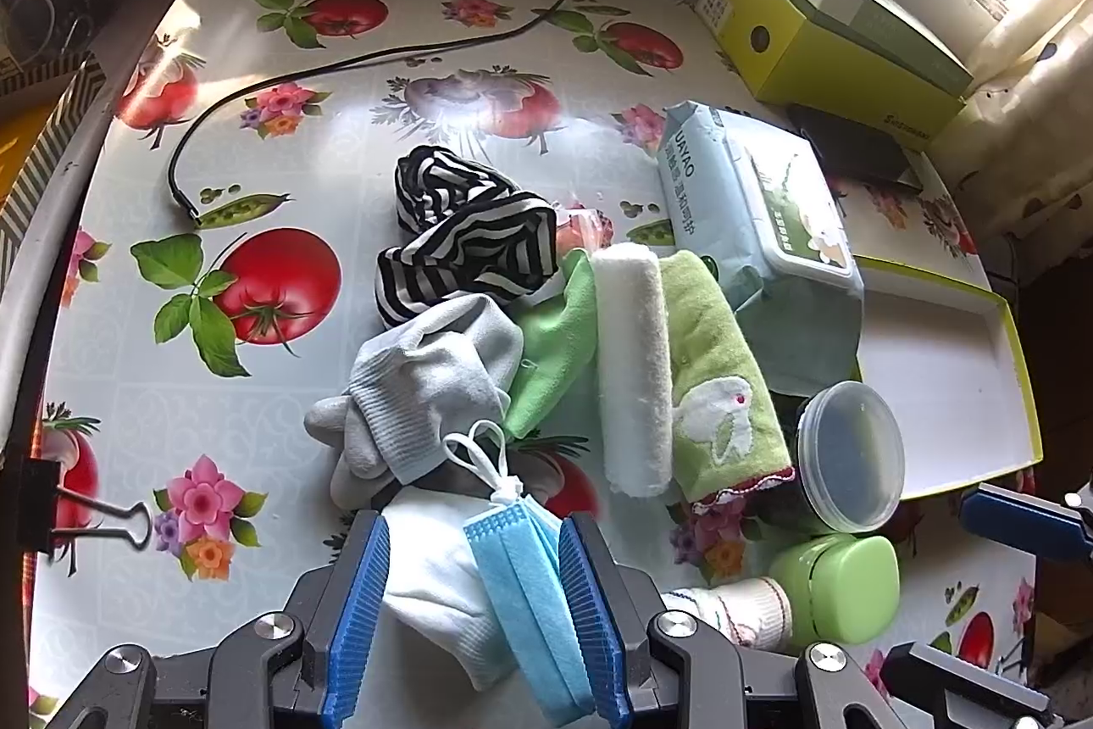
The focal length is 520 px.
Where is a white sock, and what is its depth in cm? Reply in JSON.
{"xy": [435, 592], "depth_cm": 18.2}
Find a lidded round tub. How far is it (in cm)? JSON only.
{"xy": [851, 457], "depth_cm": 19.1}
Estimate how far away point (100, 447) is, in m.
0.218
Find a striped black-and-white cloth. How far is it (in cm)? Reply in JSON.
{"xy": [465, 236], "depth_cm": 22.7}
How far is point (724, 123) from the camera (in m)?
0.241
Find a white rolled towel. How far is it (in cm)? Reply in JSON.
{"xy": [635, 368], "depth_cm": 19.5}
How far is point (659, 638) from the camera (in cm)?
7.4
